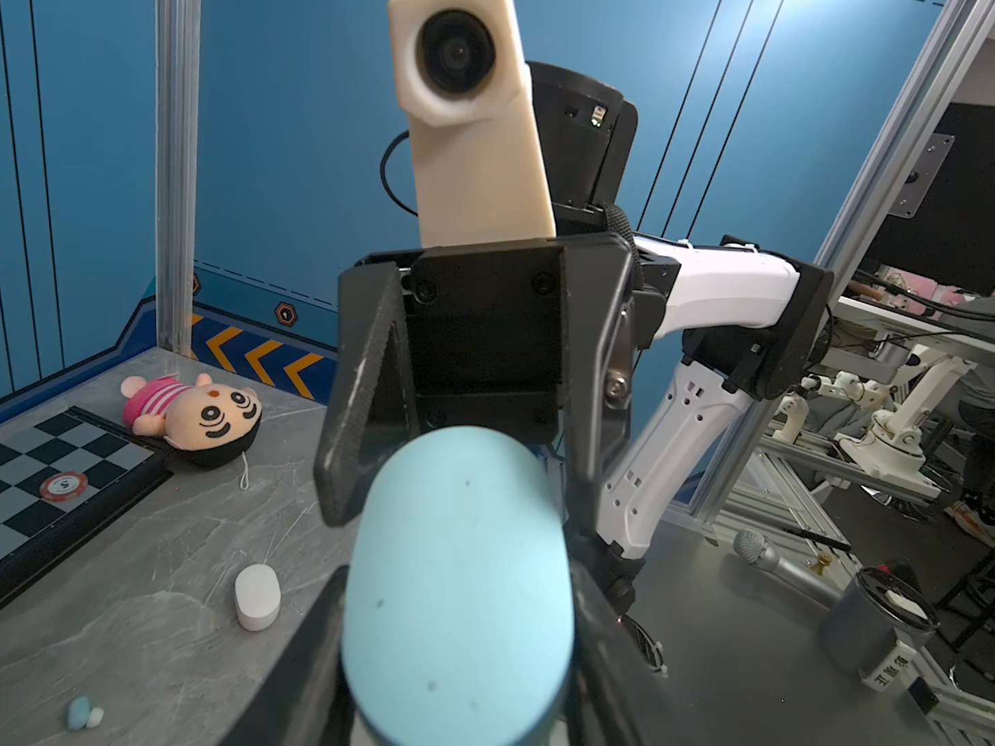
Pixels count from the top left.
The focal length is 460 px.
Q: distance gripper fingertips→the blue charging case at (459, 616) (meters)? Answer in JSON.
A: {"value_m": 0.019}
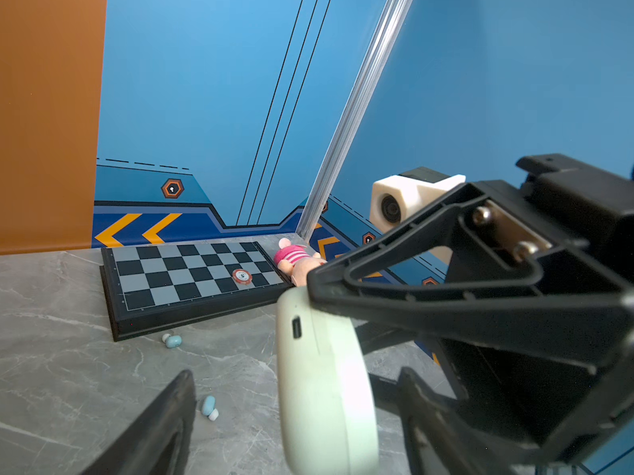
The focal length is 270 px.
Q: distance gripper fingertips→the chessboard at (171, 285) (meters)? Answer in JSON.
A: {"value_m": 0.409}
